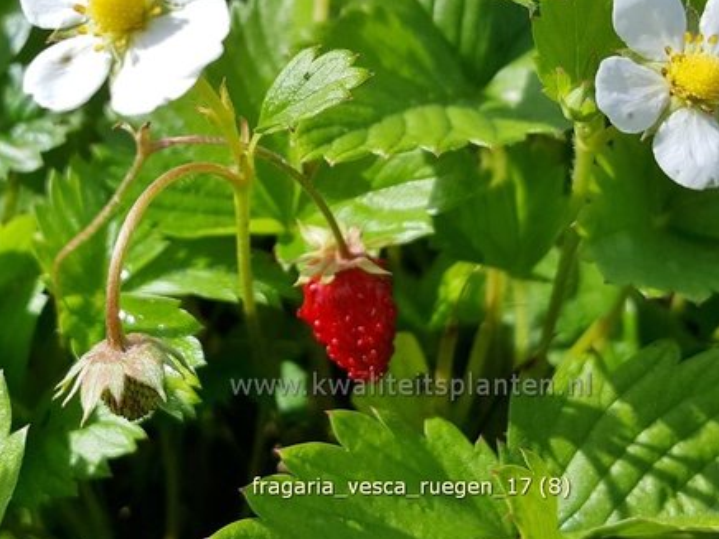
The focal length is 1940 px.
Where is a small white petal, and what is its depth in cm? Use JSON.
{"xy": [170, 56], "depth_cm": 17.6}
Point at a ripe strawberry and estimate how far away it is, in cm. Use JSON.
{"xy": [350, 305], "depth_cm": 18.9}
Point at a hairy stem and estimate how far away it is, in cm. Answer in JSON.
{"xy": [571, 234], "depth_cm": 19.9}
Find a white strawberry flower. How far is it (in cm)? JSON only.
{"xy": [127, 7], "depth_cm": 18.2}
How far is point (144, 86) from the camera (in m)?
0.176
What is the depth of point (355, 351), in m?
0.191
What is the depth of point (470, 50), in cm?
21.8
